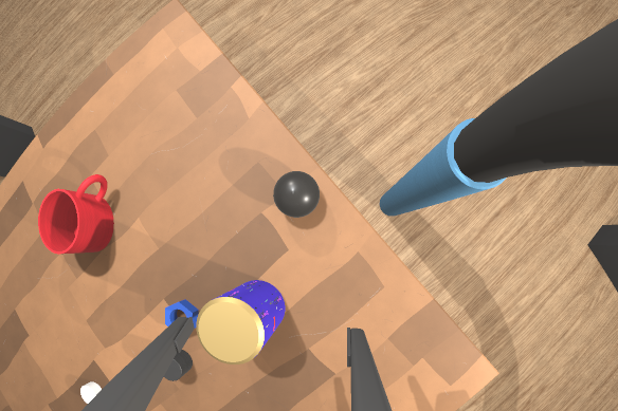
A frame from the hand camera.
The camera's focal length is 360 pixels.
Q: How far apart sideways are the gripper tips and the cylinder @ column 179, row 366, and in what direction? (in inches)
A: Approximately 6.5 inches left.
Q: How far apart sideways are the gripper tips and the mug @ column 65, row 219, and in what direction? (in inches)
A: Approximately 14.3 inches left.
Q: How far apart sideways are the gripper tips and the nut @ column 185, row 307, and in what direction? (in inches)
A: Approximately 6.2 inches left.
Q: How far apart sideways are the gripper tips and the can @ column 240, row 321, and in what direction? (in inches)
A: Approximately 2.2 inches left.
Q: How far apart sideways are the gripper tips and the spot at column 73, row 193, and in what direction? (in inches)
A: Approximately 12.0 inches left.
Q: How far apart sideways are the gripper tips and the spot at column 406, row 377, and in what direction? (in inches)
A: Approximately 4.5 inches right.
